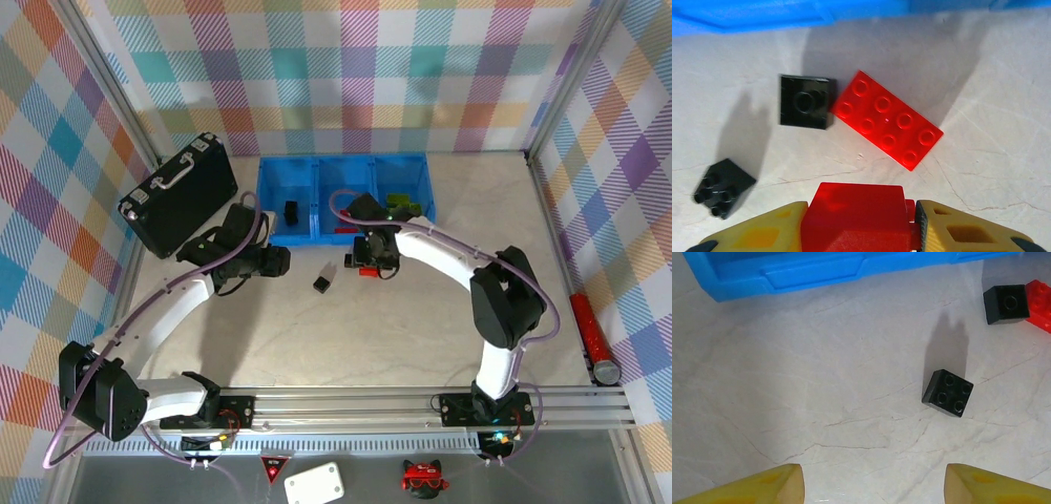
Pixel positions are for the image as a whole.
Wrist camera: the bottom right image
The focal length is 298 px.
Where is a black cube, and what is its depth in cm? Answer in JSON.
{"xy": [948, 392], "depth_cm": 24.7}
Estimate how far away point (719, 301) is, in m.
0.22
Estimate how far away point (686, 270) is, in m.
0.24
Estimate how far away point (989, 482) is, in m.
0.08
